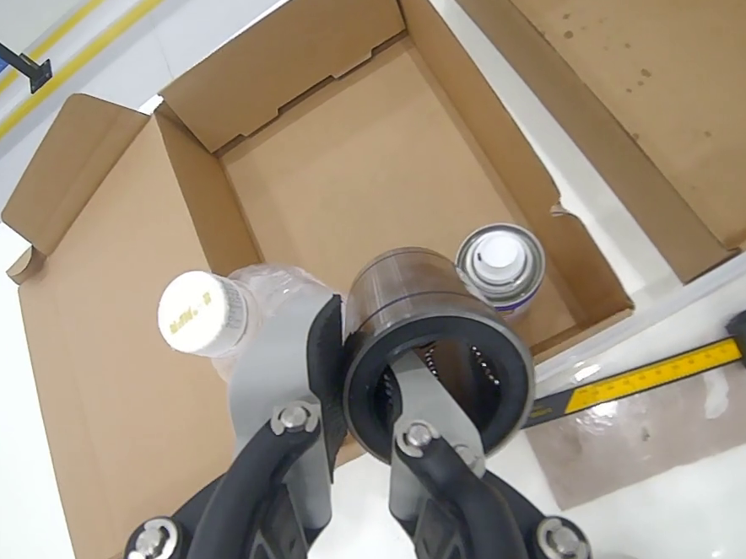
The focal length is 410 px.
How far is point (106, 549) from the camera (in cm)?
34.3
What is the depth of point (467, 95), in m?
0.28
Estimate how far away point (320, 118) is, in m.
0.35
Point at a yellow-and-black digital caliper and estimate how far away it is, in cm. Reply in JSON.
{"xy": [703, 360], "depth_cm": 24.3}
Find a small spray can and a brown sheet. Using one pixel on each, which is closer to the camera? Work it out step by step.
Small spray can: pixel (501, 265), depth: about 18.1 cm
Brown sheet: pixel (703, 423), depth: about 24.5 cm
Compare the depths: 18.1 < 24.5
Answer: small spray can
